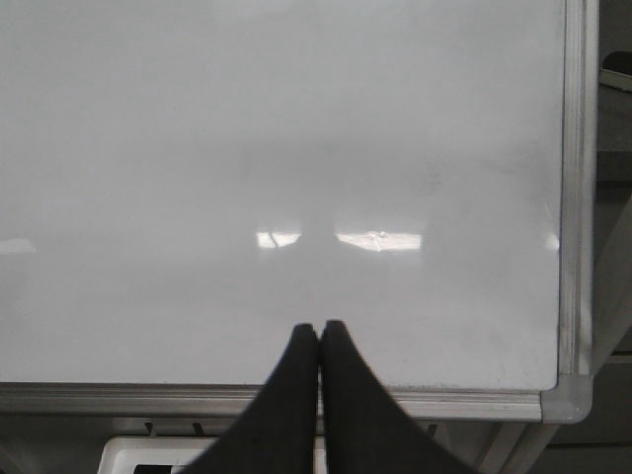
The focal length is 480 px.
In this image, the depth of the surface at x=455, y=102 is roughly 29 cm.
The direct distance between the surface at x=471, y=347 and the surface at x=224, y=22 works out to 25 cm.
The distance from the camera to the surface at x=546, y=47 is 29 cm.
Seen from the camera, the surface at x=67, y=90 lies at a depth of 29 cm.
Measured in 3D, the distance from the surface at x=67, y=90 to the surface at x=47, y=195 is 6 cm.
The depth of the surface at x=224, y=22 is 29 cm.
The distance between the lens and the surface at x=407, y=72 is 29 cm.
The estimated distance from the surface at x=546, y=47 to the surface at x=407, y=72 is 8 cm.
